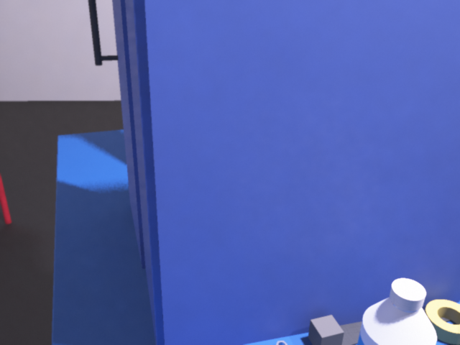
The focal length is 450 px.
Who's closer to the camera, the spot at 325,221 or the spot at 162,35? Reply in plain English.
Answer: The nearer to the camera, of the spot at 325,221 and the spot at 162,35, is the spot at 162,35.
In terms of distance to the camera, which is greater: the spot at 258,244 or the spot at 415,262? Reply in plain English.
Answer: Of the two, the spot at 258,244 and the spot at 415,262, the farther is the spot at 415,262.
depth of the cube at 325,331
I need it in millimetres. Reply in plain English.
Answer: In camera coordinates, the cube at 325,331 has a depth of 538 mm.
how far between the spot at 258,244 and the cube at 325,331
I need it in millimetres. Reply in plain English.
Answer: A string stretched from the spot at 258,244 to the cube at 325,331 would measure 147 mm.
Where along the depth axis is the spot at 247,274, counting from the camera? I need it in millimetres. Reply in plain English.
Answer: The spot at 247,274 lies at roughly 508 mm from the camera.
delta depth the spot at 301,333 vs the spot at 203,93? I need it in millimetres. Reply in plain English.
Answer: Behind the spot at 203,93, at a greater camera distance, sits the spot at 301,333, by 174 mm.
